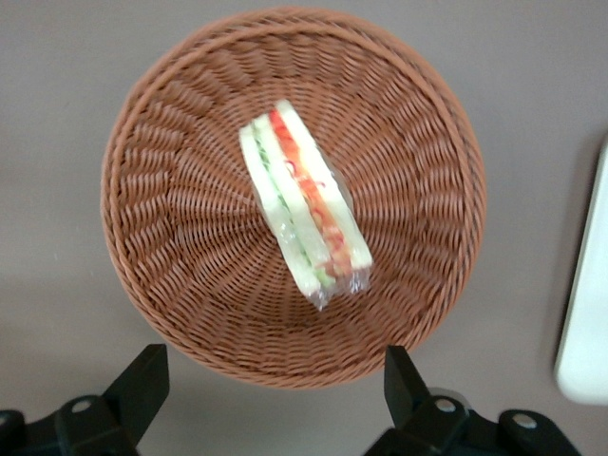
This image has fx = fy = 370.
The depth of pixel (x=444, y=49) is 30.3cm.
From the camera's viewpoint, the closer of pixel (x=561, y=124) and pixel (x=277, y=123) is pixel (x=277, y=123).
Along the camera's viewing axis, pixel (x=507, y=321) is 35.4cm out.
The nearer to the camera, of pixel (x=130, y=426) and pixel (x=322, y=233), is pixel (x=130, y=426).
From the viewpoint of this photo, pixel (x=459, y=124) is 25.9cm away.
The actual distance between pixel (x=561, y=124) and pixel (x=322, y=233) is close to 24.9cm.
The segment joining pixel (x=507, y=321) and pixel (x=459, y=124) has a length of 20.6cm.
